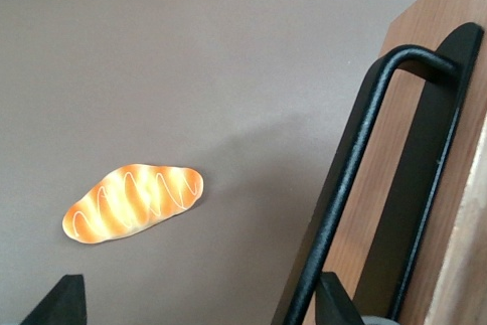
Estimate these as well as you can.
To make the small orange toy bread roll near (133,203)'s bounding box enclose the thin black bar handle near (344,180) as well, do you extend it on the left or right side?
right
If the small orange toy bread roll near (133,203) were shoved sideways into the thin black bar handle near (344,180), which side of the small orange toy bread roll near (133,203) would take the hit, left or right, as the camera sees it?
right
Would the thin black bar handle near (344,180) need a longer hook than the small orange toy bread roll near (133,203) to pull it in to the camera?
no
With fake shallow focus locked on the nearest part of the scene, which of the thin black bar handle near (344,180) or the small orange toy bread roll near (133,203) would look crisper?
the thin black bar handle
